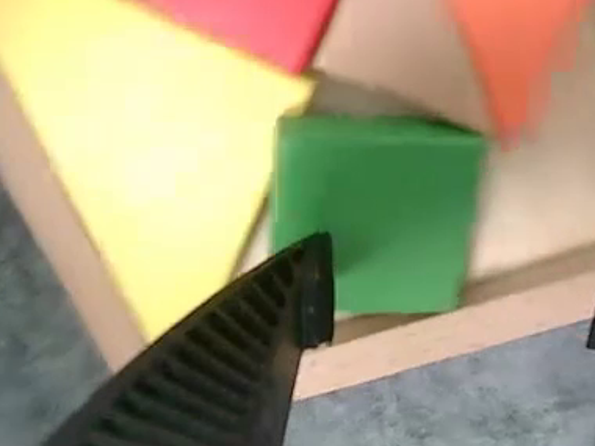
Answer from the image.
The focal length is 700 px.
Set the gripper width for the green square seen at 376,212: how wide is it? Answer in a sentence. It measures about 0.036 m.
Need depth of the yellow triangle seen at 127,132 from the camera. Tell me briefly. Close to 0.128 m.
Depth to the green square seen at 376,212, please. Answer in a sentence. That's 0.124 m.
